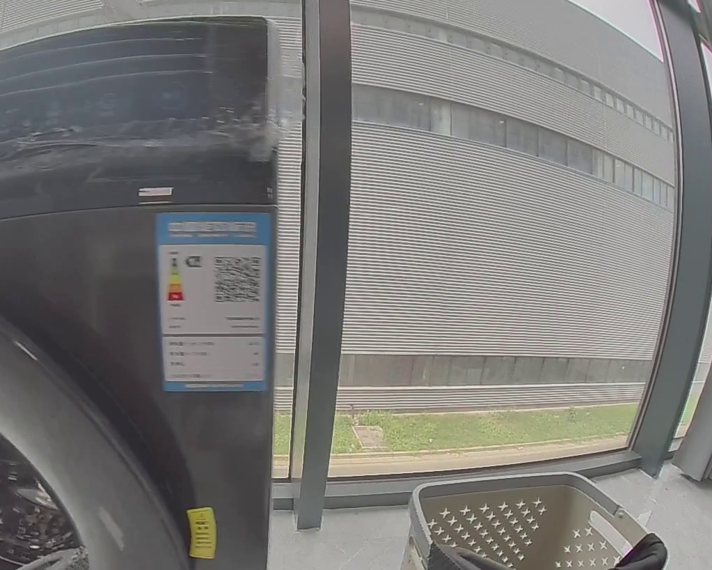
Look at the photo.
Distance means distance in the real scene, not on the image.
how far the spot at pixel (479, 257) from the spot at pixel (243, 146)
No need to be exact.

about 92 centimeters

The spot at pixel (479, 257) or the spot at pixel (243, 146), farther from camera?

the spot at pixel (479, 257)

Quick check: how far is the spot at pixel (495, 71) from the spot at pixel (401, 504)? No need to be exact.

about 124 centimeters

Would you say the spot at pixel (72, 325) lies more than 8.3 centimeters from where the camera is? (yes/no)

yes

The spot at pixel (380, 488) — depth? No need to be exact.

about 95 centimeters

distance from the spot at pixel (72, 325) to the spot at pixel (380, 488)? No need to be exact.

about 99 centimeters

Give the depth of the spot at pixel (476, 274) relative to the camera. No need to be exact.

about 102 centimeters

